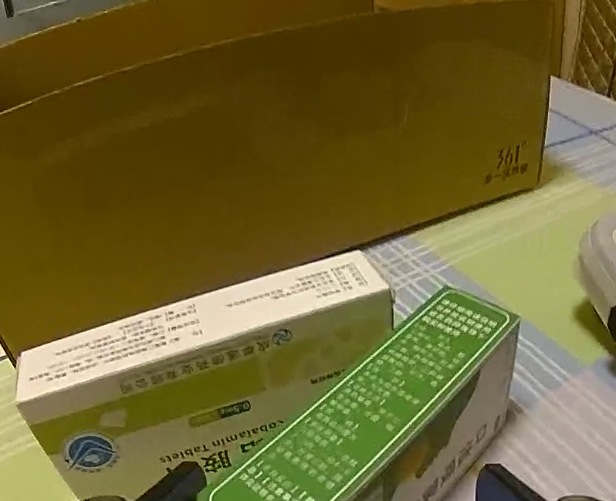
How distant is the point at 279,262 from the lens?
290mm

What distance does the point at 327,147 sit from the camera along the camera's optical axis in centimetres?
27.0

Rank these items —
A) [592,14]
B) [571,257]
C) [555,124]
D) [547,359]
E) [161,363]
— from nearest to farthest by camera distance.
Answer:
[161,363] < [547,359] < [571,257] < [555,124] < [592,14]

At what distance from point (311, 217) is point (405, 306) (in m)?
0.064

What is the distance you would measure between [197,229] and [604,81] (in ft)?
2.858

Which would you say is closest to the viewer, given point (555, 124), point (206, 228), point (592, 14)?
point (206, 228)

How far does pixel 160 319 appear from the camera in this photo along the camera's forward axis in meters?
0.168

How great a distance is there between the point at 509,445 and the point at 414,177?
0.156m

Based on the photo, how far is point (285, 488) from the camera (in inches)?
4.85

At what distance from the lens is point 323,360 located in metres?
0.172

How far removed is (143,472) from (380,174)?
0.187m

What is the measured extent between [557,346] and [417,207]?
0.373ft

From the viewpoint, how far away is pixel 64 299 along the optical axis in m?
0.243

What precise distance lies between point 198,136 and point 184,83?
0.024 m

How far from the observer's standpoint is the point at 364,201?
0.296 meters

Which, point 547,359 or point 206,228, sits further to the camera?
point 206,228

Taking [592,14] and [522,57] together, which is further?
[592,14]

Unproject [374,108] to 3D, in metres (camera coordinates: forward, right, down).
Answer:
(0.271, 0.031, -0.069)

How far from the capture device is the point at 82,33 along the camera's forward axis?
371 millimetres

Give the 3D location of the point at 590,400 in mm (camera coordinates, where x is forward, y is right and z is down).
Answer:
(209, 115, 59)

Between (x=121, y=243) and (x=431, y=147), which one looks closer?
(x=121, y=243)

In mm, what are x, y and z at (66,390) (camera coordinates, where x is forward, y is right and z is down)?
(148, -68, 37)

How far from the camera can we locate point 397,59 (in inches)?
10.38
